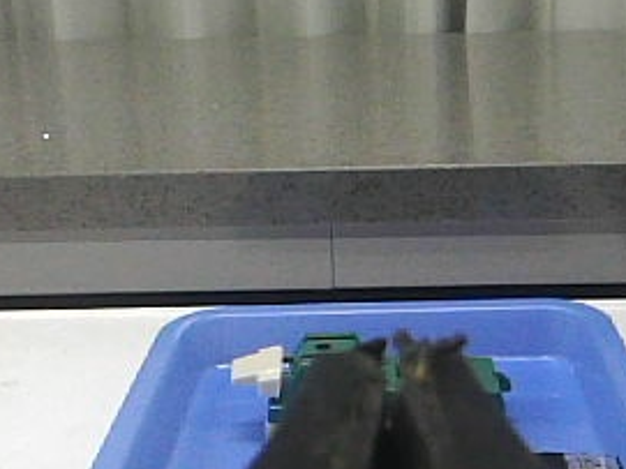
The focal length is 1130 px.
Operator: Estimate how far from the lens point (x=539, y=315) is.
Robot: Roughly 67.5 cm from the viewpoint.
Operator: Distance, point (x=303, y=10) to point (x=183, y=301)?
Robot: Best guess: 55.6 cm.
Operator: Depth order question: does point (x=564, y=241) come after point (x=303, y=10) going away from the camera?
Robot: No.
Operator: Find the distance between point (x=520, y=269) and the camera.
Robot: Around 78.3 cm.
